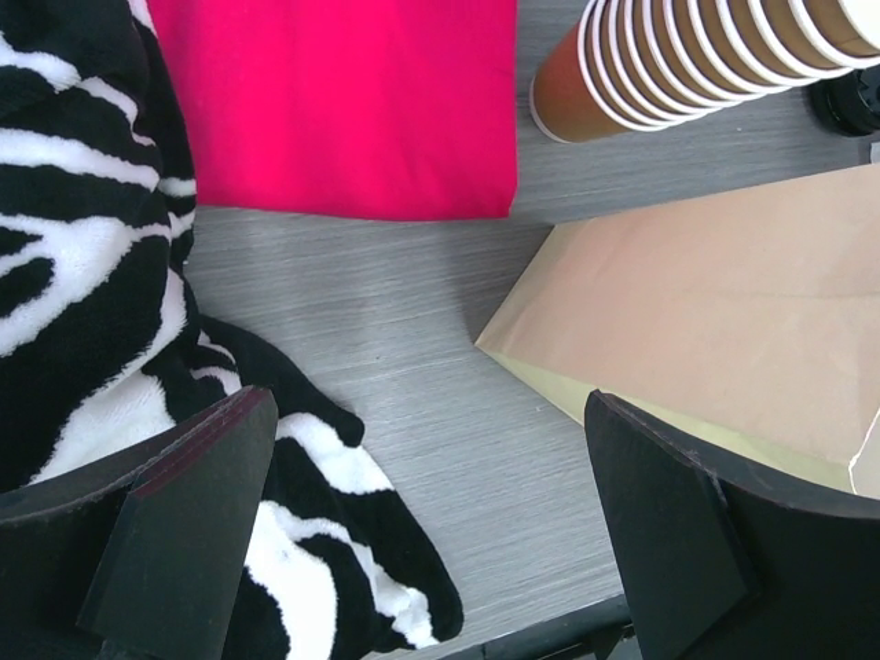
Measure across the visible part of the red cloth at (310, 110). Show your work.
Real size ≈ 20.4 cm
Edges: (183, 110), (514, 110)
Size in pixels = 514 - 183 = 331 px
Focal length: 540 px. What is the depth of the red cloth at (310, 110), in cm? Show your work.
Distance from the camera = focal length · real size / size in pixels = 540 · 20.4 / 331 = 33.3 cm
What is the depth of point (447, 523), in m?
0.40
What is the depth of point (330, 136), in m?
0.33
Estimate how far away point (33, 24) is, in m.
0.20
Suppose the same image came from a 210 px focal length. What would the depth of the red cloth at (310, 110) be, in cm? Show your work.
Distance from the camera = focal length · real size / size in pixels = 210 · 20.4 / 331 = 12.9 cm
